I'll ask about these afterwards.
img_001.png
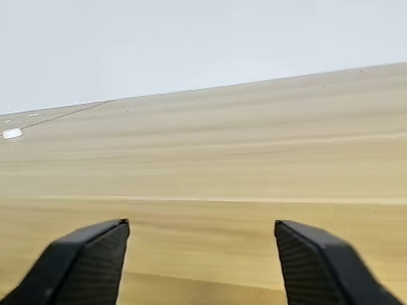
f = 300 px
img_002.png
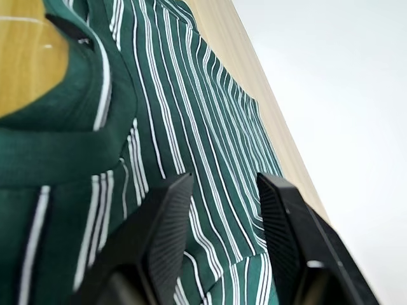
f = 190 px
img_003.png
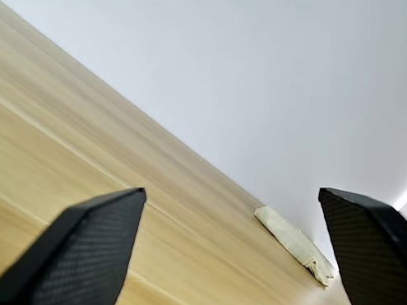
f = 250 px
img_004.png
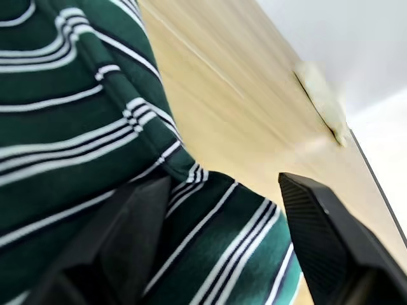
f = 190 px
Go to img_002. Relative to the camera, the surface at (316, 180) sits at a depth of 61.1 centimetres.
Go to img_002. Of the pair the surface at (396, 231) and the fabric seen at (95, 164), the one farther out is the surface at (396, 231).
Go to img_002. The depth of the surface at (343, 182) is 57.3 centimetres.
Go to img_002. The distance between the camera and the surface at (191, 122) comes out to 21.4 centimetres.
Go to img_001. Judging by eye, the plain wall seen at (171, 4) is 59.6 centimetres from the camera.
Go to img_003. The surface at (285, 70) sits 61.0 centimetres from the camera.
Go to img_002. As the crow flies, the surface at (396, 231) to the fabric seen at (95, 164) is 71.4 centimetres.
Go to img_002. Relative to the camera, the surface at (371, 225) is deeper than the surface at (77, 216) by 44.3 centimetres.
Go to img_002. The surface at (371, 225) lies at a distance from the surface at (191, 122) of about 61.5 centimetres.
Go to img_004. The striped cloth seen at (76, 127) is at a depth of 8.7 centimetres.
